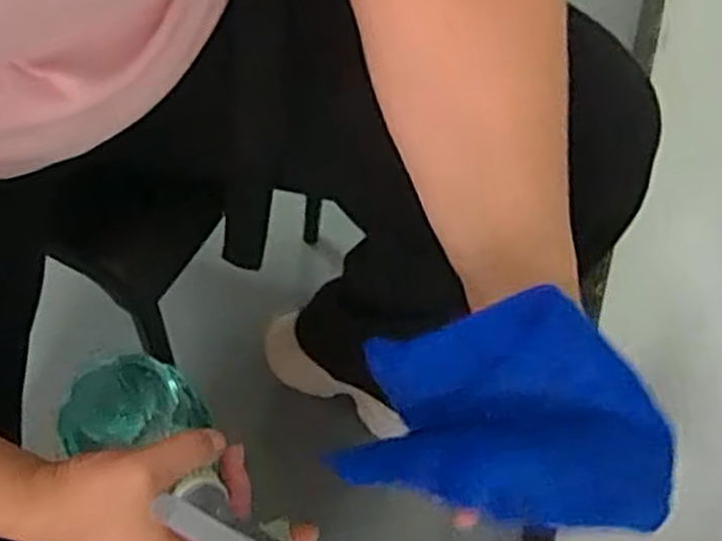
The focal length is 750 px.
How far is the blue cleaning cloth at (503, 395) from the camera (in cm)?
37.3
